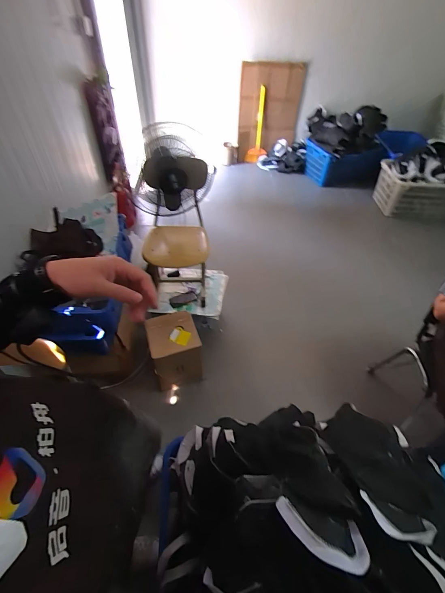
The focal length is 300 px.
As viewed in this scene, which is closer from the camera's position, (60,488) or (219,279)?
(60,488)

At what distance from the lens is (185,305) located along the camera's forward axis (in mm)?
1841

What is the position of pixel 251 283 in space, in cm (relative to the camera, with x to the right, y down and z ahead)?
(22.9, -10.3, 232.3)

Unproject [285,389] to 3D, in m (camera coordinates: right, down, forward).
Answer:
(0.434, 0.640, 2.048)

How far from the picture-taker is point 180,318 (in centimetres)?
159.7

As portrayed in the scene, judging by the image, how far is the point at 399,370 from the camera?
1.734m

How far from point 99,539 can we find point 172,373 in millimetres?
1173

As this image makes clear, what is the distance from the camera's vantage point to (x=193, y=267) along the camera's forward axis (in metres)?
2.032

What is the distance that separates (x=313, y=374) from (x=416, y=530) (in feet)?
4.748

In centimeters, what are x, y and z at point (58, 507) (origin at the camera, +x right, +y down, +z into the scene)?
(-20.5, 26.4, 37.1)

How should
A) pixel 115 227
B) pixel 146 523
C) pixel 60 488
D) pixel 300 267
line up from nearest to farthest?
1. pixel 60 488
2. pixel 146 523
3. pixel 115 227
4. pixel 300 267

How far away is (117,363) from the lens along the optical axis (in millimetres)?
1756

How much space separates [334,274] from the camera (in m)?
2.295

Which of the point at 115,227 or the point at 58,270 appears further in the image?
the point at 115,227

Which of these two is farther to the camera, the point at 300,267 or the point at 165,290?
the point at 300,267

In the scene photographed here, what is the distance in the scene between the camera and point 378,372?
178.1 centimetres

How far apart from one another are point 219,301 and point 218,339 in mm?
466

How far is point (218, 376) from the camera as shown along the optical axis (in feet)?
6.858

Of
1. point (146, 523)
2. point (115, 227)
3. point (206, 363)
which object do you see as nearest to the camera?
point (146, 523)

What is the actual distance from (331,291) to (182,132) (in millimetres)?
1534

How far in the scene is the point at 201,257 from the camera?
1592mm

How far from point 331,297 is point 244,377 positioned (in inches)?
34.23

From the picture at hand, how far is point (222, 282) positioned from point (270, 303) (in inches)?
18.30
